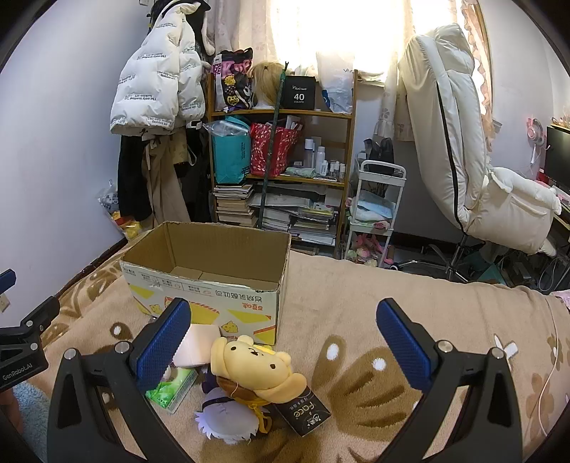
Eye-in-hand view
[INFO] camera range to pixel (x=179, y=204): 108 cm
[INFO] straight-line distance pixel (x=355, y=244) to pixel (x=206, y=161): 94 cm
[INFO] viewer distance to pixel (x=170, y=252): 40 cm
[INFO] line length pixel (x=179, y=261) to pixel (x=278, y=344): 26 cm
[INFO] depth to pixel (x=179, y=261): 42 cm
